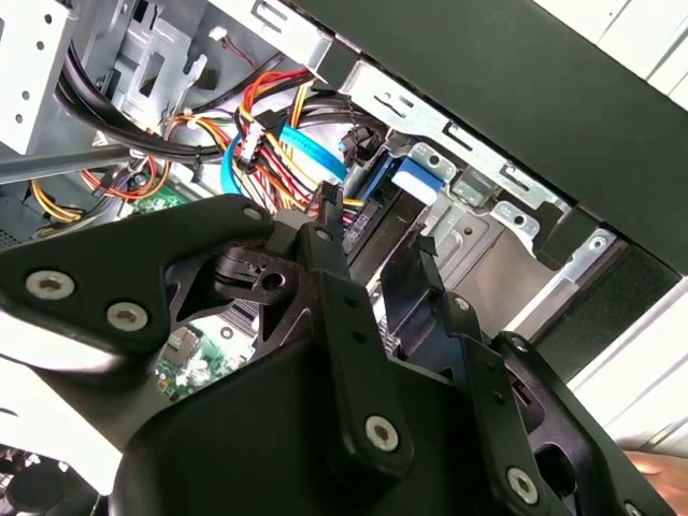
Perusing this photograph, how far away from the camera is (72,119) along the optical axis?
0.233m

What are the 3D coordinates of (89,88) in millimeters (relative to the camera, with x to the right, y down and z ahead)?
(-121, -80, 202)

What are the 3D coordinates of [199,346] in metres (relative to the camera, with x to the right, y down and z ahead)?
(-0.124, 0.079, 0.367)

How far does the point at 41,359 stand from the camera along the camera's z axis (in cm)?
6.1

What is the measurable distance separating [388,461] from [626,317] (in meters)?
0.114

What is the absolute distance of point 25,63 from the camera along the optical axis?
0.157 metres

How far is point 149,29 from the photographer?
293mm

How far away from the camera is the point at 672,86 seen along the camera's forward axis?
262 millimetres

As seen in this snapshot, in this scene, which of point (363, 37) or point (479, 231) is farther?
point (479, 231)

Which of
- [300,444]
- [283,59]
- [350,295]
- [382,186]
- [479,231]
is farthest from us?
[479,231]

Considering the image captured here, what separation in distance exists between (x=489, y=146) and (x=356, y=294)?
0.072m

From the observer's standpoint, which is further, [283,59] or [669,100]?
[283,59]

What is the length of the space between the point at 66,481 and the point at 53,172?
0.808 feet

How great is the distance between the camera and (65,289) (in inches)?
2.53

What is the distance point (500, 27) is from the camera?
0.385 feet

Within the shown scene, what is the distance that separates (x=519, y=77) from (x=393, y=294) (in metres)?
0.075

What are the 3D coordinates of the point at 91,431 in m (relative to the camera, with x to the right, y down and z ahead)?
(-0.035, 0.025, 0.059)

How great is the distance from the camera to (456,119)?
0.430 feet

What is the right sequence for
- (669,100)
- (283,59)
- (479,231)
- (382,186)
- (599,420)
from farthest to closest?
(599,420) > (479,231) > (283,59) > (382,186) > (669,100)

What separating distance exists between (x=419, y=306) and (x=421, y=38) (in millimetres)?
78

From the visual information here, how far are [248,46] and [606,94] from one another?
0.246 metres

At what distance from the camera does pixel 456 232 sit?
0.311 m

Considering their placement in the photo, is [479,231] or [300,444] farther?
[479,231]
